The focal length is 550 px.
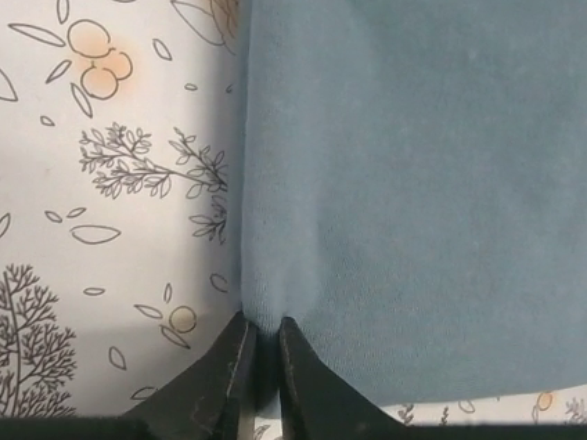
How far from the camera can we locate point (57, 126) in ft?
0.406

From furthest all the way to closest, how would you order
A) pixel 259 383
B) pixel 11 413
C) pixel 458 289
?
pixel 458 289 > pixel 259 383 > pixel 11 413

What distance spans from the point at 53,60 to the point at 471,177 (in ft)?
0.418

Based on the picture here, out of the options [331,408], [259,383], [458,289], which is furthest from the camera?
[458,289]

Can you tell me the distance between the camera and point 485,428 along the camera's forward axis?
0.032 metres

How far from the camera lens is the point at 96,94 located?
0.420 feet

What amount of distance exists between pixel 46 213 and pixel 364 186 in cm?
8.8

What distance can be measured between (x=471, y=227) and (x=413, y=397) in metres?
0.060

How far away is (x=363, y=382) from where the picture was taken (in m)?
0.167

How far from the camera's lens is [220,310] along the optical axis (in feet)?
0.481

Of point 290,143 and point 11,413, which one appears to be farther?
point 290,143

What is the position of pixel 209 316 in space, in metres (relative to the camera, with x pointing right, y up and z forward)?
(-0.023, -0.026, 0.145)

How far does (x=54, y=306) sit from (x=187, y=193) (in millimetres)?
43

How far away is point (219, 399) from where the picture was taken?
85 mm

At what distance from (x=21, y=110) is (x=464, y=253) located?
13.6 cm

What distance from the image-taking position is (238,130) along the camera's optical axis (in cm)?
14.7

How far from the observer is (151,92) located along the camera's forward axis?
0.442ft

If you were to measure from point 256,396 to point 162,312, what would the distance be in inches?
1.32

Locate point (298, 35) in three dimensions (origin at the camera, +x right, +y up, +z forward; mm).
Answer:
(1, 48, 145)

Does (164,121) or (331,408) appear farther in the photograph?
(164,121)

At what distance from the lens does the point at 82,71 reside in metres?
0.126

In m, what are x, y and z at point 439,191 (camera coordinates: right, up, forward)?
(0.046, 0.009, 0.175)

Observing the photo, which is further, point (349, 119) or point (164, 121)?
point (349, 119)
